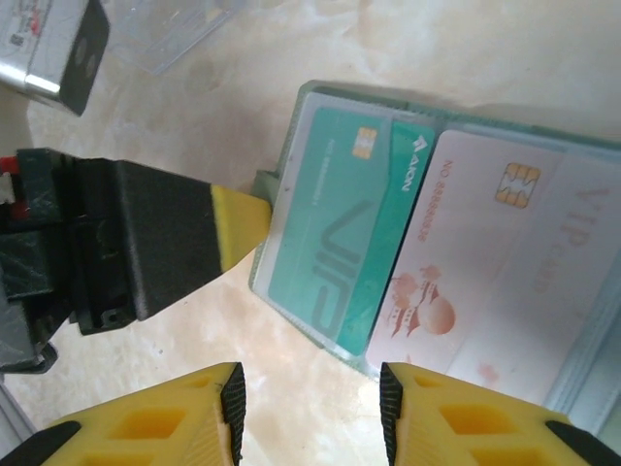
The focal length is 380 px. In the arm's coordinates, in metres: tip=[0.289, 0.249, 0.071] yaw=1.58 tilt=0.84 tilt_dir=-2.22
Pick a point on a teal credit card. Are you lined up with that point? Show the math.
Teal credit card: at (361, 175)
Going straight down, the gripper lands at: (407, 343)
Offset right in the picture ≈ -0.016 m
Offset up in the picture ≈ 0.059 m
Picture right, in the arm's axes = (cos(yaw), sin(yaw)) = (cos(1.58), sin(1.58)) = (-0.009, 1.000)
Picture up, in the arm's axes = (-sin(yaw), cos(yaw)) = (-1.000, -0.009)
Move = offset right × picture right + offset up × picture up = -0.016 × (-0.009, 1.000) + 0.059 × (-1.000, -0.009) = (-0.059, -0.017) m
New position = tip + move = (0.289, 0.249) + (-0.059, -0.017) = (0.230, 0.232) m
Length of the move = √((-0.059)² + (-0.017)²) = 0.061 m
Lined up (within 0.02 m)? 0.061 ≥ 0.02, so no
